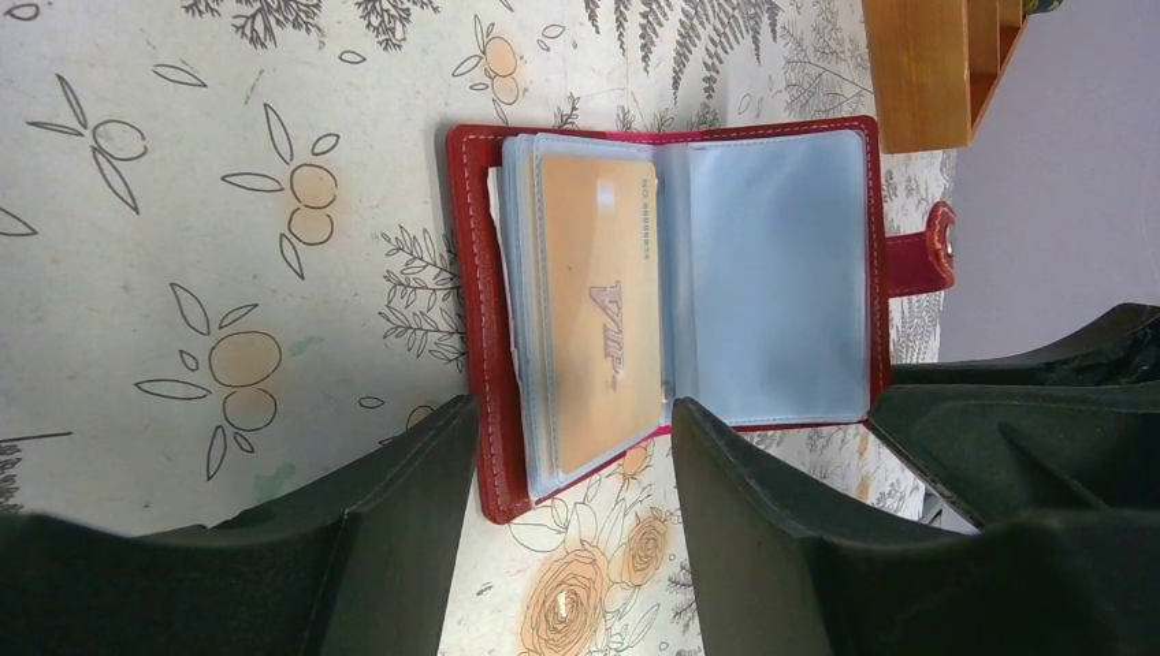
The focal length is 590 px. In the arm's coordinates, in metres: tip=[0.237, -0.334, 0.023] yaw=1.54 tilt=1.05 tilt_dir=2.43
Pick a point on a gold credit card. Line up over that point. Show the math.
Gold credit card: at (598, 190)
Where the gripper would land: (544, 400)
Error right in the picture ≈ 0.020 m
Error up in the picture ≈ 0.056 m
Picture right, in the arm's axes = (cos(yaw), sin(yaw)) = (cos(1.54), sin(1.54)) = (0.031, 1.000)
Picture up, in the arm's axes = (-sin(yaw), cos(yaw)) = (-1.000, 0.031)
Move = error right · picture right + error up · picture up = 0.020 · (0.031, 1.000) + 0.056 · (-1.000, 0.031) = (-0.055, 0.022) m
Target = tip + move = (0.237, -0.334) + (-0.055, 0.022) = (0.182, -0.312) m
Length of the move = √((-0.055)² + 0.022²) = 0.059 m
Lined up before moving (within 0.02 m)? 0.059 ≥ 0.02, so no
